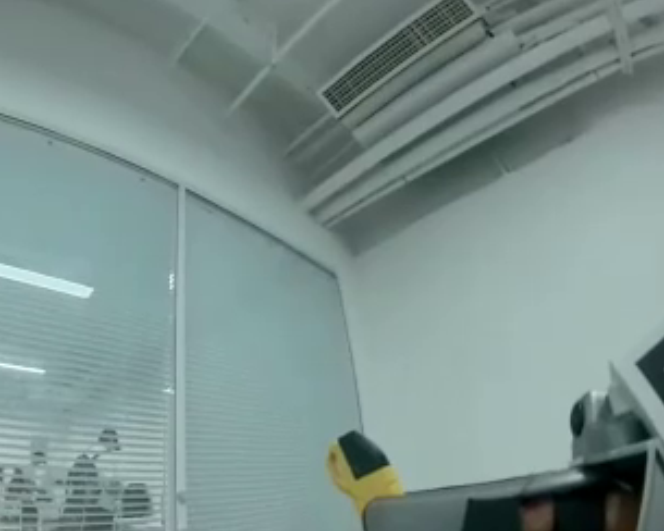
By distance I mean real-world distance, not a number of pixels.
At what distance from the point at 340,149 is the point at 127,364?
1.974 m

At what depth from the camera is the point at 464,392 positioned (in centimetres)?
151.2

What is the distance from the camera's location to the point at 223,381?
969 millimetres

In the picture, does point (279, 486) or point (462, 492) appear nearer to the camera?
point (462, 492)

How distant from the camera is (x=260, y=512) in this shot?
829mm

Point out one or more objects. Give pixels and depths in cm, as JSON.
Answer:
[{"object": "knife", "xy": [360, 471], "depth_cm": 15.9}]

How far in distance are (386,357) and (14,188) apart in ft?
5.850

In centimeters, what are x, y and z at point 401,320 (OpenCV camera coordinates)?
(38.2, 28.7, 186.3)

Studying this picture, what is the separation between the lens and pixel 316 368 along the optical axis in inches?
56.33

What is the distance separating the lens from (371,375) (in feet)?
5.870

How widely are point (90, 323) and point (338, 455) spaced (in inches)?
32.36

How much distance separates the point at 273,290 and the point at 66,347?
914 mm

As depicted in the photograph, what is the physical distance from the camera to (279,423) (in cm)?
109.0

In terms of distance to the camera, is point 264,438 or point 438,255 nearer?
point 264,438

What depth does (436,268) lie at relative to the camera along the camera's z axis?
191.4 cm

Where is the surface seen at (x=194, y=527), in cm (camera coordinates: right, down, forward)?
(-32.1, 68.8, 62.9)

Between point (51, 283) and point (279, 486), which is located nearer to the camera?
point (51, 283)

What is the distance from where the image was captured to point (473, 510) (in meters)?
0.112
